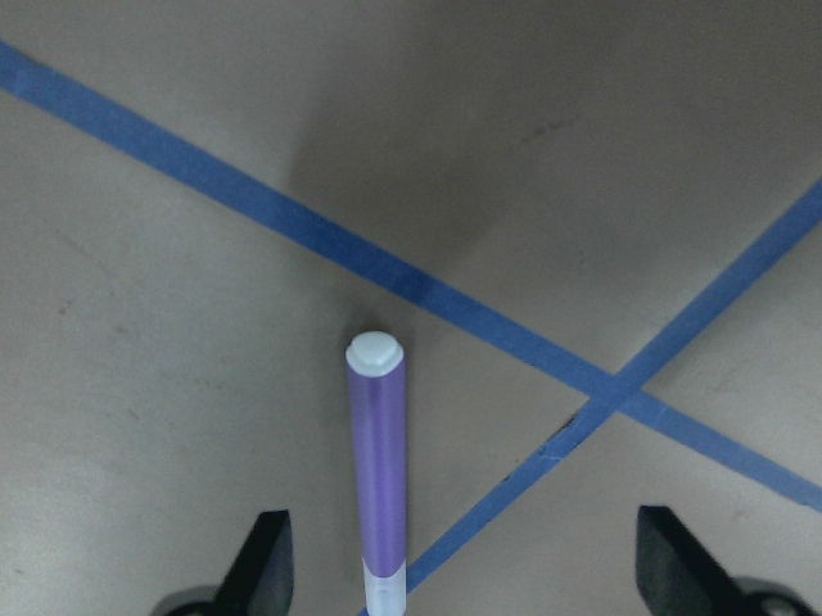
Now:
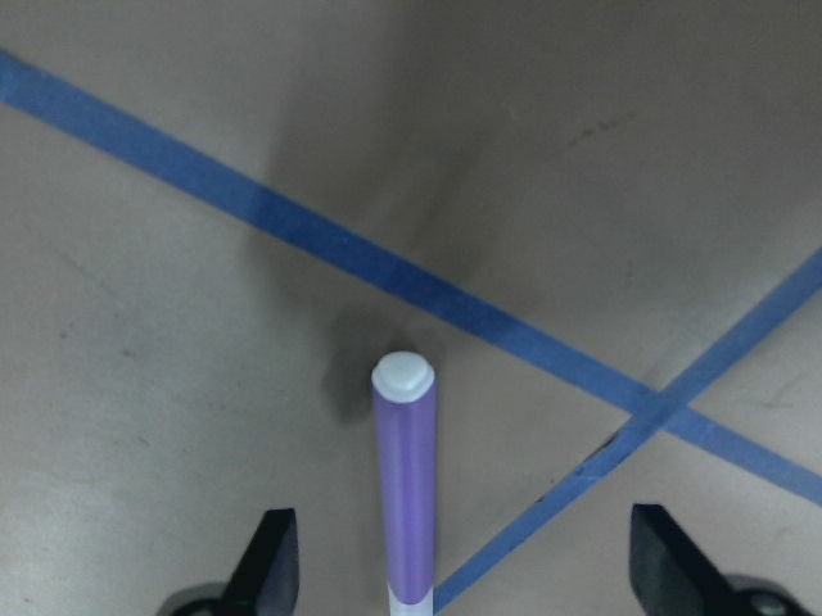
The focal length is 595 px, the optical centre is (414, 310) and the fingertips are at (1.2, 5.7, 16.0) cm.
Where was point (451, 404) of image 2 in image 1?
[421, 384]
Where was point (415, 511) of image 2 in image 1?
[386, 483]
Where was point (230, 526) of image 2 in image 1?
[214, 499]
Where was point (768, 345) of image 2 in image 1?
[713, 332]
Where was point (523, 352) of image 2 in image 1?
[486, 334]
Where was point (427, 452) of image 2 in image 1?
[397, 426]
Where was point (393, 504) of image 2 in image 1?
[366, 477]
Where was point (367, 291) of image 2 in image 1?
[343, 275]
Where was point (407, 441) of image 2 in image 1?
[378, 414]
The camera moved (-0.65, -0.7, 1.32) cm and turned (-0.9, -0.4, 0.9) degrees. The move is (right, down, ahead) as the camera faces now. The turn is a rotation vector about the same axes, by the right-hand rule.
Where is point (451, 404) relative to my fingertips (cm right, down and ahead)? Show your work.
Match in image 1: (421, 384)
Lens distortion: small
Corrected for the turn = (421, 384) rotated by (0.9, 0.4, -0.9) degrees = (426, 374)
Parallax in y = 374 - 404 = -30 px
Pixels from centre = 374 - 310 = 64 px
Depth = (focal length * move down - pixels from centre * move ahead) / parallax = (595 * (-0.7) - 64 * 1.32) / (-30) = (-416.5 - 84.48) / (-30) = -500.98 / (-30) = 16.7 cm
Right of the camera = (x - centre x) * depth / focal length = (451 - 414) * 16.7 / 595 = 1.0 cm
Down from the camera = (y - centre y) * depth / focal length = (404 - 310) * 16.7 / 595 = 2.6 cm
From the fingertips = (right, down, depth) - fingertips = (1.0, 2.6, 16.7) - (1.2, 5.7, 16.0) = (-0.2, -3.1, 0.7) cm
Between the fingers? no
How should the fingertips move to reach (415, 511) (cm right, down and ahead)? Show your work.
Match in image 1: (386, 483)
Lens distortion: small
Corrected for the turn = (386, 483) rotated by (0.9, 0.4, -0.9) degrees = (393, 473)
Parallax in y = 473 - 511 = -38 px
Pixels from centre = 473 - 310 = 163 px
Depth = (focal length * move down - pixels from centre * move ahead) / parallax = (595 * (-0.7) - 163 * 1.32) / (-38) = (-416.5 - 215.16) / (-38) = -631.66 / (-38) = 16.6 cm
Right of the camera = (x - centre x) * depth / focal length = (415 - 414) * 16.6 / 595 = 0.0 cm
Down from the camera = (y - centre y) * depth / focal length = (511 - 310) * 16.6 / 595 = 5.6 cm
From the fingertips = (right, down, depth) - fingertips = (0.0, 5.6, 16.6) - (1.2, 5.7, 16.0) = (-1.2, -0.1, 0.6) cm
Between the fingers? maybe
